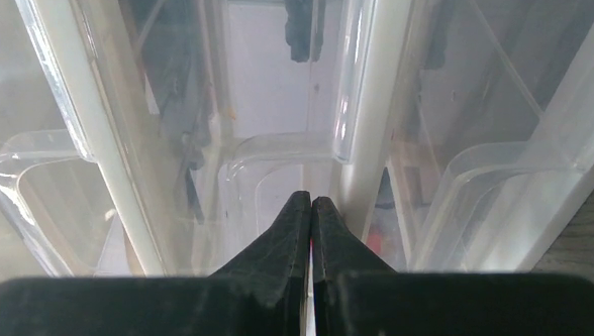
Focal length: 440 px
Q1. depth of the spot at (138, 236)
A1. about 0.140 metres

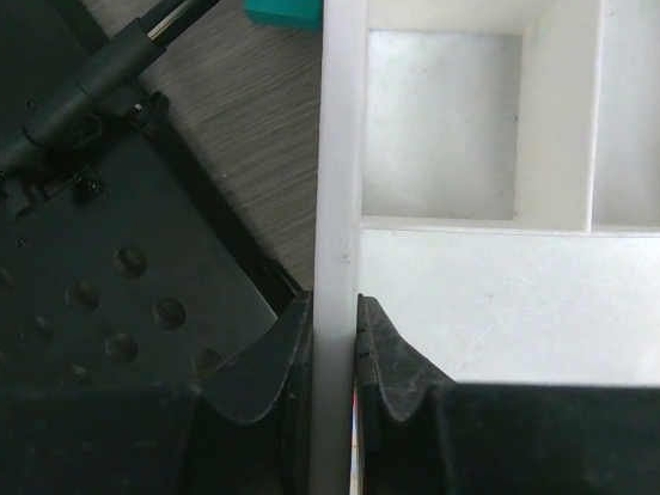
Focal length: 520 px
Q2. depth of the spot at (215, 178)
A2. about 0.371 metres

